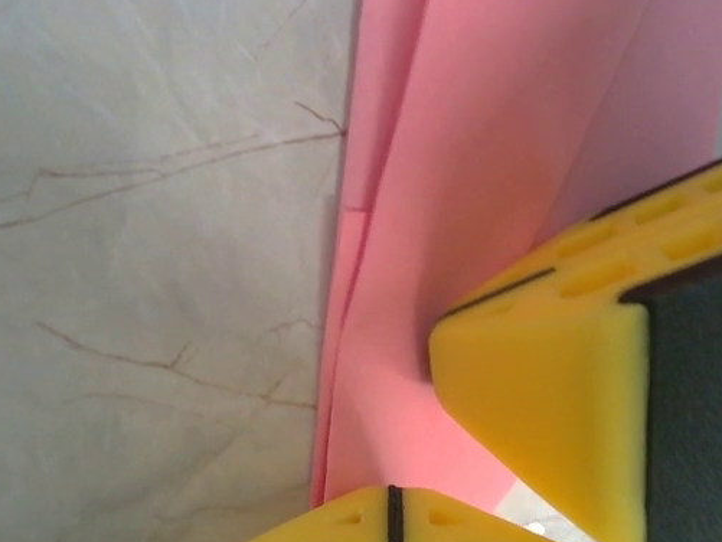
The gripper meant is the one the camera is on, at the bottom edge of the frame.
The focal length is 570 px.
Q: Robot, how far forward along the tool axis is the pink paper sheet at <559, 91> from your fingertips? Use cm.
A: About 4.1 centimetres
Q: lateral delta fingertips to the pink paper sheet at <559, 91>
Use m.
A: 0.030 metres right
